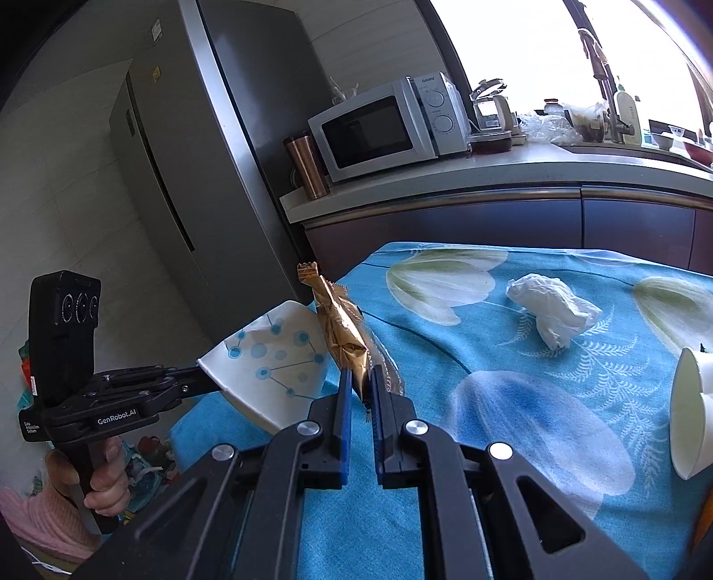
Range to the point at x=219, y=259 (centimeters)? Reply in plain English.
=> The distance between the camera and the point at x=219, y=259 comes out to 89.9 cm.
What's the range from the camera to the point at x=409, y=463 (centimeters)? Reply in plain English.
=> Measured from the camera, the point at x=409, y=463 is 6.8 cm away.
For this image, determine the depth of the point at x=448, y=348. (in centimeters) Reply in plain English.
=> The range from the camera to the point at x=448, y=348 is 22.2 cm.
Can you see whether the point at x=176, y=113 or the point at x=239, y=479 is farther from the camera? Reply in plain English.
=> Comparing how far the point at x=176, y=113 and the point at x=239, y=479 are from the camera, the farther is the point at x=176, y=113.
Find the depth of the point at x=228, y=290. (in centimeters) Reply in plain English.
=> From where the picture was taken, the point at x=228, y=290 is about 100.0 cm away.
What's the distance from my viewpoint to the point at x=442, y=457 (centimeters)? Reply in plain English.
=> Relative to the camera, the point at x=442, y=457 sits at a depth of 6.4 cm.
